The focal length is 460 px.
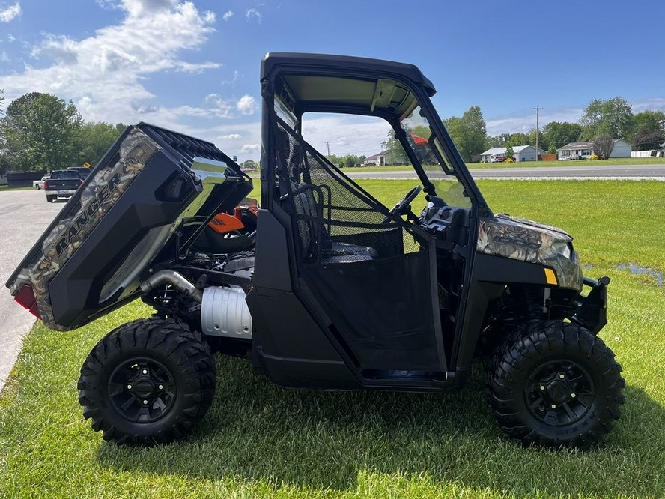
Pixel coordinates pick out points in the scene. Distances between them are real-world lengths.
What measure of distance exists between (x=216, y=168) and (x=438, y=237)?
5.37 feet

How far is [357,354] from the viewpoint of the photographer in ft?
8.71

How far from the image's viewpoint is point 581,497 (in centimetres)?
226

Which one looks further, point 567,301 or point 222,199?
point 222,199

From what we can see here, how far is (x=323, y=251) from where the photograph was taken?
2.60 m

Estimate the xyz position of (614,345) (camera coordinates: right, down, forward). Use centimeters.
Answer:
(259, 88, 418)

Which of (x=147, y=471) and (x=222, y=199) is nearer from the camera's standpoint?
(x=147, y=471)

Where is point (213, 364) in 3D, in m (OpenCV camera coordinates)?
(-0.73, 0.71, 2.80)

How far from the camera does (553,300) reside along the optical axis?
300 cm

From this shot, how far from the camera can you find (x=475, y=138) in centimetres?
466

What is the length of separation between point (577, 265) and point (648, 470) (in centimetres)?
114

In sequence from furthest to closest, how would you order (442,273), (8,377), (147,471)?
(8,377), (442,273), (147,471)

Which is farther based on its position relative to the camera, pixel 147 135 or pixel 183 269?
pixel 183 269

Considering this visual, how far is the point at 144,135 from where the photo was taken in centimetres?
256

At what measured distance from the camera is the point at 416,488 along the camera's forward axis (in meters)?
2.31

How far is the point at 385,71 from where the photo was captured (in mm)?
2481

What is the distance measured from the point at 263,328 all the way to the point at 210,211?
57.1 inches

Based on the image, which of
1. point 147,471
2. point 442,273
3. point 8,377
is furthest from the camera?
point 8,377

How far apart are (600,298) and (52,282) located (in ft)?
11.0

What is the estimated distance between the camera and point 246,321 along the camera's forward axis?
2.79 m

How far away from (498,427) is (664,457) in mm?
873

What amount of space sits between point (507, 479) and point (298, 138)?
2.15m

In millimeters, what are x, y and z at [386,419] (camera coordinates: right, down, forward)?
(356, 1115, 2981)
